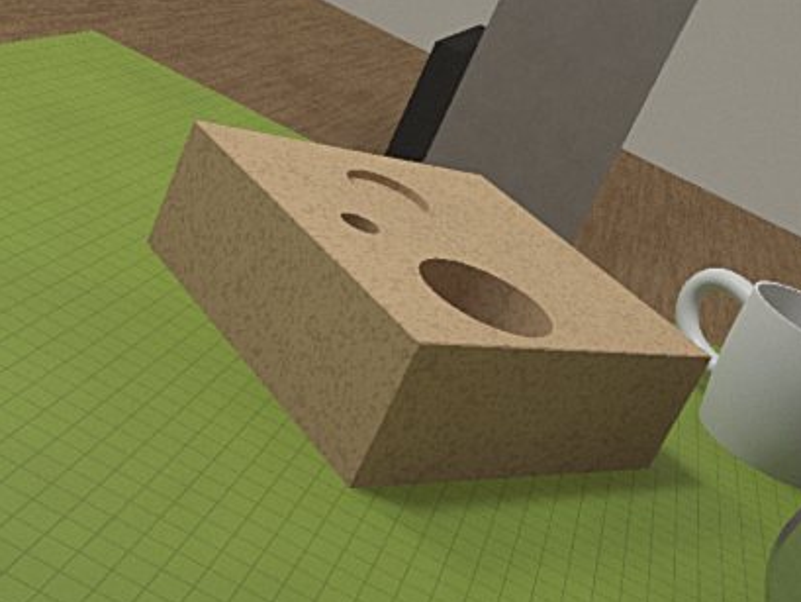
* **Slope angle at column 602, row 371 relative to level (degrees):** 90
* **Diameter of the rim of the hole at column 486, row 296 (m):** 0.046
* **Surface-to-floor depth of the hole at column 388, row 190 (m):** 0.004
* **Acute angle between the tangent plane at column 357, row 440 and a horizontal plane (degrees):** 90
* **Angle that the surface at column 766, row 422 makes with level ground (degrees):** 82
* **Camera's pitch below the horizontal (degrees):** 21
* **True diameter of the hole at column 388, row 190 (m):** 0.032
